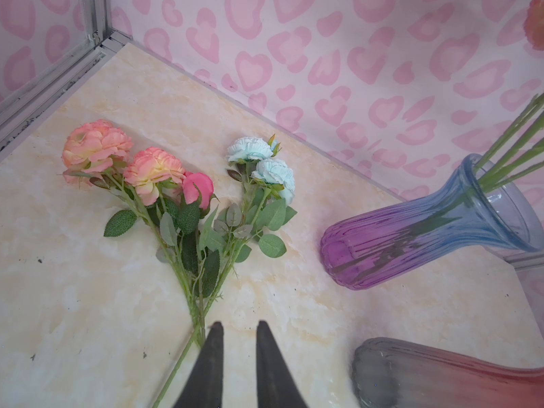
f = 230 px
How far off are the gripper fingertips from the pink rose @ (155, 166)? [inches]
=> Around 9.0 in, I'd say.
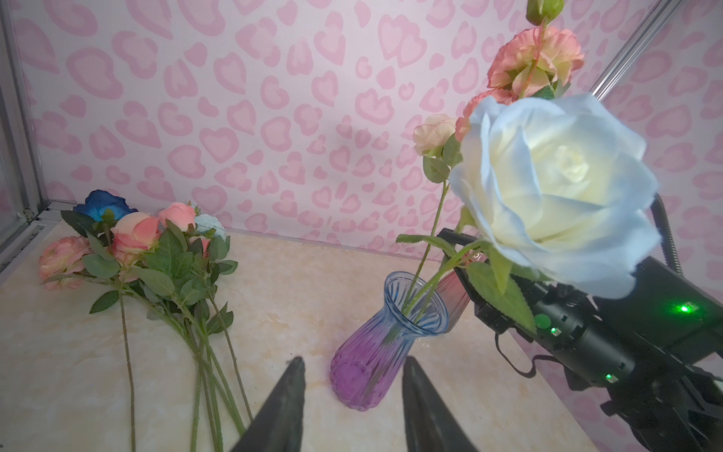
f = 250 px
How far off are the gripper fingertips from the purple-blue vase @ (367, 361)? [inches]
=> Around 12.6 in, I'd say.
